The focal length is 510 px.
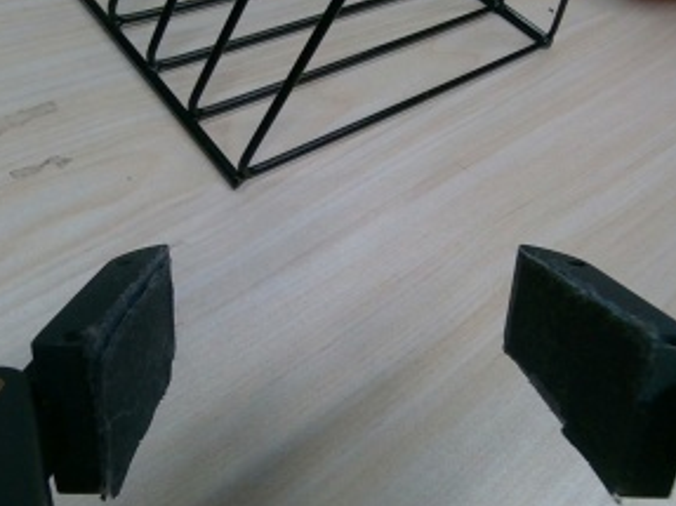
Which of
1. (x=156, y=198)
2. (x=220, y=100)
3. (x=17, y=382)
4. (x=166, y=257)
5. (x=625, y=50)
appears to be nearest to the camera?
(x=17, y=382)

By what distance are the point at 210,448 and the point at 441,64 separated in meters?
0.196

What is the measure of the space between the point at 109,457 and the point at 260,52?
190mm

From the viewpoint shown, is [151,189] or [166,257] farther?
[151,189]

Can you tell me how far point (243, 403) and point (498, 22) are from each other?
9.42 inches

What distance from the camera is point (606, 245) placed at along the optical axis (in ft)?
0.661

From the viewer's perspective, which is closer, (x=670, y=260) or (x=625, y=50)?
(x=670, y=260)

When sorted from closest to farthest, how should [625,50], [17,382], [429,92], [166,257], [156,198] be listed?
1. [17,382]
2. [166,257]
3. [156,198]
4. [429,92]
5. [625,50]

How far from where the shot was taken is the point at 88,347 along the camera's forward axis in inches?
2.45

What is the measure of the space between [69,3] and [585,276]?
227 mm

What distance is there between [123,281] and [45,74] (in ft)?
0.493

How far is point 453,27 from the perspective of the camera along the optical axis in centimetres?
26.3

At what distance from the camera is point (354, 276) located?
0.168 meters

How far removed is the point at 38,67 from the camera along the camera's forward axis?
185 mm

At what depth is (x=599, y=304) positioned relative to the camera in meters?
0.080

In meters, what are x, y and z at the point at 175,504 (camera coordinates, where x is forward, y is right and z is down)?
(0.121, -0.040, 0.061)

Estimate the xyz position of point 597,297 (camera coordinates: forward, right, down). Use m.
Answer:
(0.081, 0.039, 0.007)

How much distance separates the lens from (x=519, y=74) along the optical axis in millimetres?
253

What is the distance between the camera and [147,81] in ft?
0.637

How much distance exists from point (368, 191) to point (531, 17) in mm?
171

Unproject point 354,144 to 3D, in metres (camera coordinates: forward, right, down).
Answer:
(0.201, 0.006, -0.042)

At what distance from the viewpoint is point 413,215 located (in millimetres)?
188

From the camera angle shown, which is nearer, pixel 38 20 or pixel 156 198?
pixel 156 198
